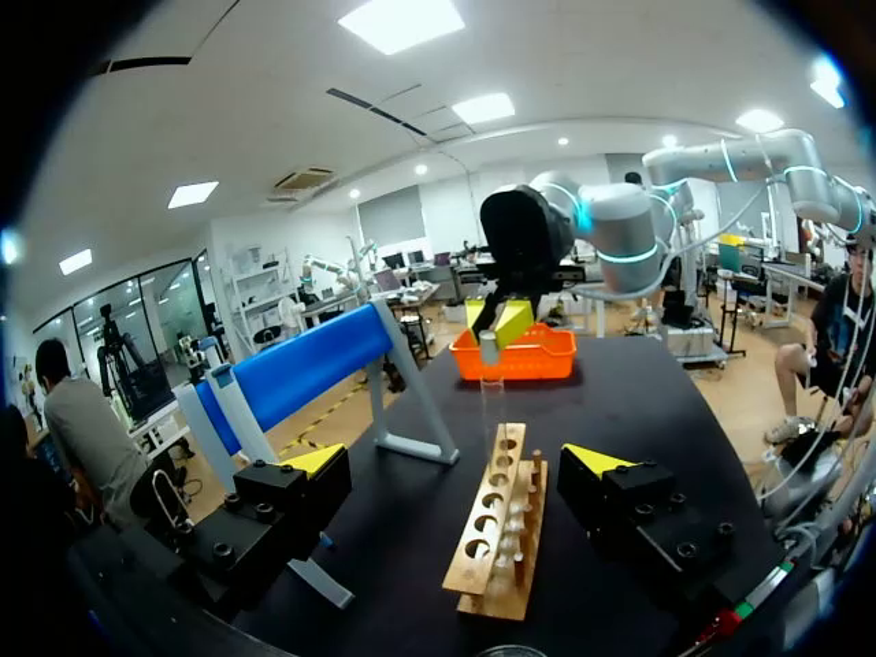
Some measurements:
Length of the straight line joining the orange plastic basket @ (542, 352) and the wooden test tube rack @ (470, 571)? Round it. Around 19 in.
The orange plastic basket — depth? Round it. Around 24 in.
